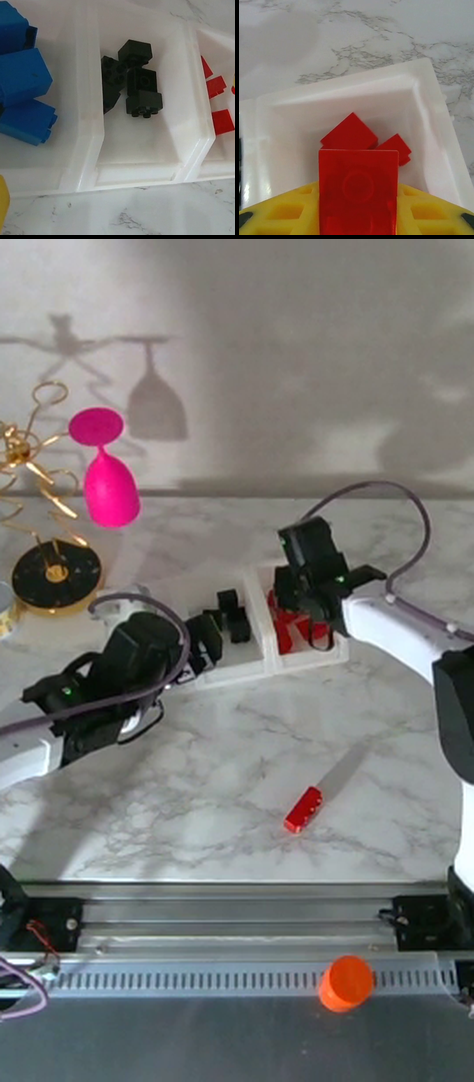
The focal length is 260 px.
lateral delta fingertips to the white tray at (89,98)
a. right 3.9 centimetres b. left 3.9 centimetres
b
What's the remaining forward stroke to the white tray at (89,98)?
a. 6.1 centimetres b. 11.7 centimetres
b
